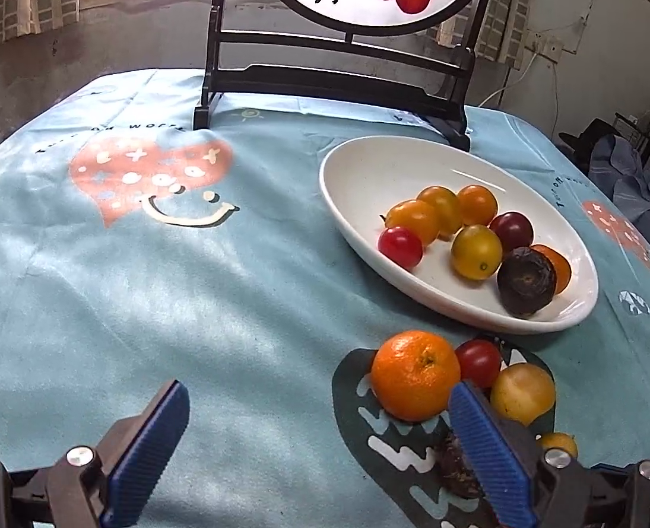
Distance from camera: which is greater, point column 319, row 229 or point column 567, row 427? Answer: Point column 319, row 229
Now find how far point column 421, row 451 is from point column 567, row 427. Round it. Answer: About 0.11 m
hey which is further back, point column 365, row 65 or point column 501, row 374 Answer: Point column 365, row 65
